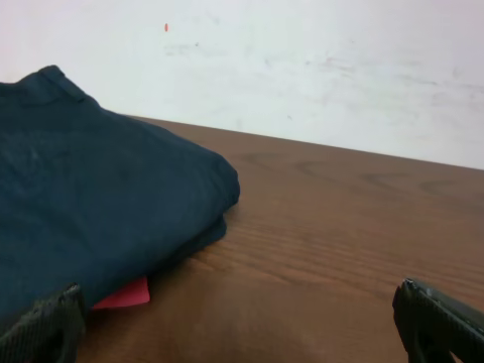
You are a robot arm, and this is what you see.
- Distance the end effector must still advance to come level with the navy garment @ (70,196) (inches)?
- about 4.4 inches
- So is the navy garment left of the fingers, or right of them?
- left
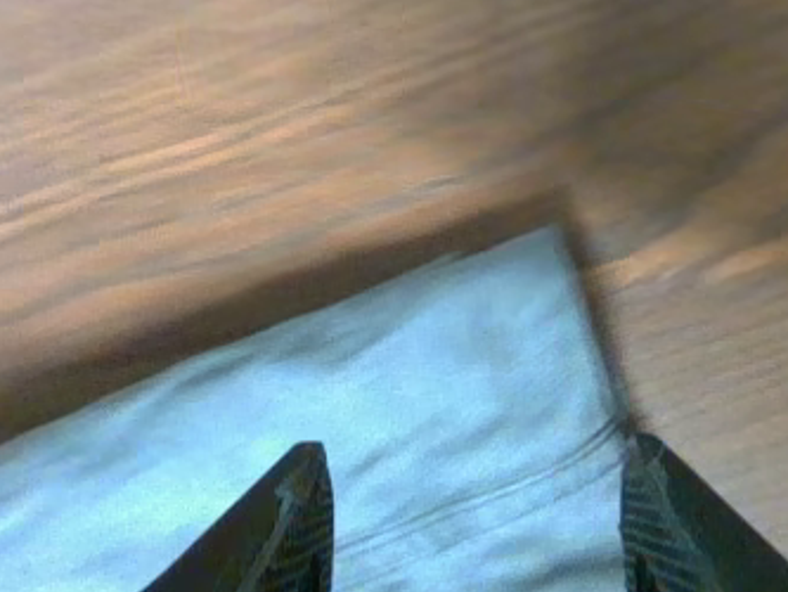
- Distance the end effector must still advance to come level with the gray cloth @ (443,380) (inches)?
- about 4.0 inches
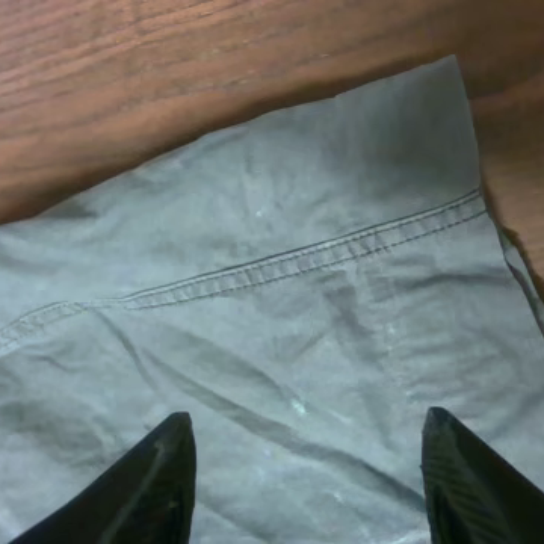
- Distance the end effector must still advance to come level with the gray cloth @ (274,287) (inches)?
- about 5.1 inches
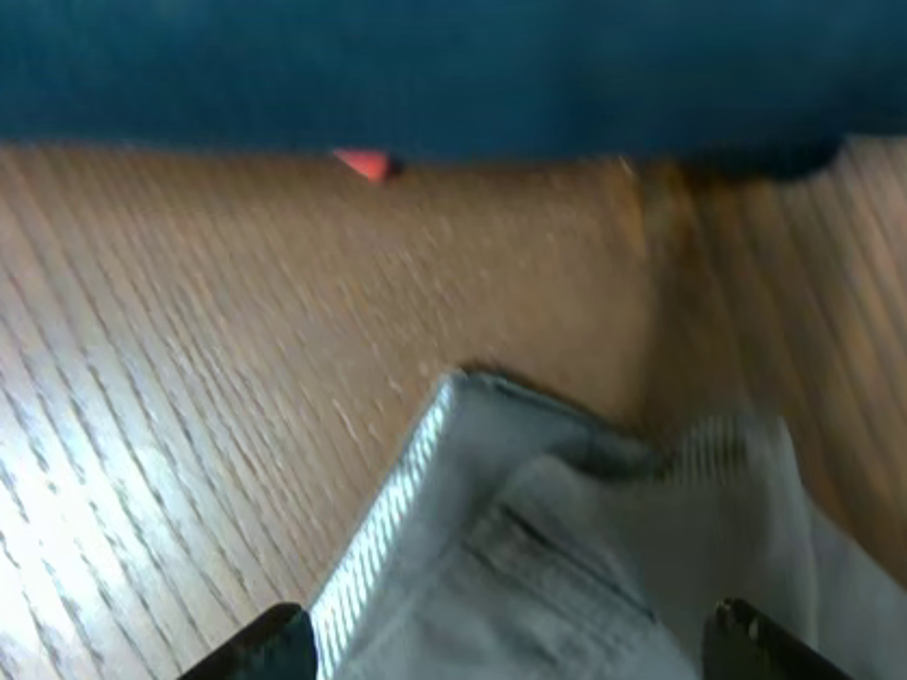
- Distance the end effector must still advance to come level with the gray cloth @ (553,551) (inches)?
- about 2.8 inches
